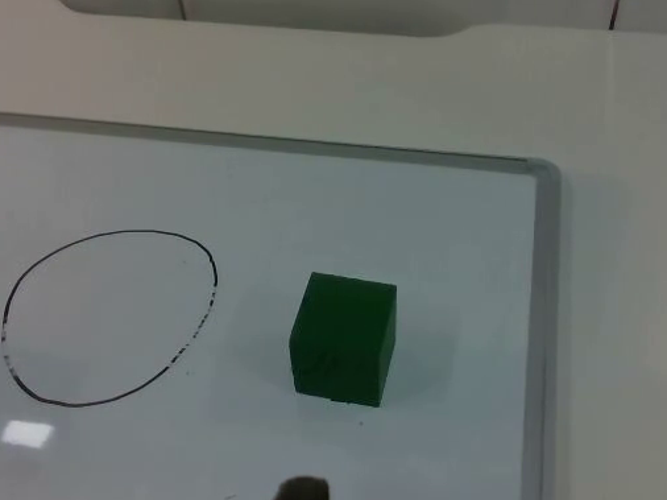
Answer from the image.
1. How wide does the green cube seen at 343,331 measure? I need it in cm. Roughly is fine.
Somewhere near 6 cm.
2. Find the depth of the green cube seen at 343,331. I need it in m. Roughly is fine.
That's 0.41 m.
